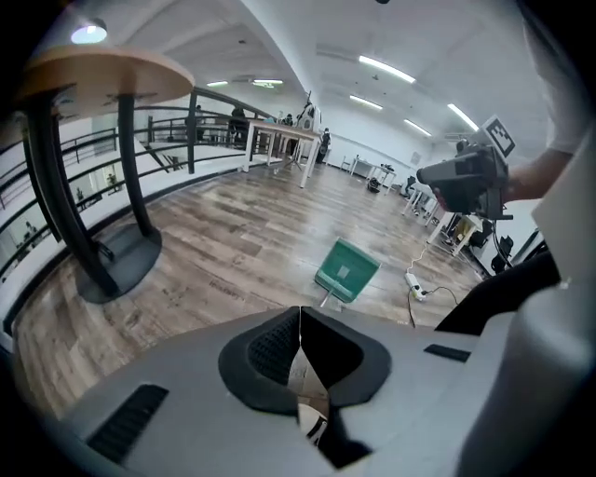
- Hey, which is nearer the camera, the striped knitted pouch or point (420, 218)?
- not in frame
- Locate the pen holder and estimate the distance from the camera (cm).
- not visible
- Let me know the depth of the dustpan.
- 67 cm
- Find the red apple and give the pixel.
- can't see any red apple
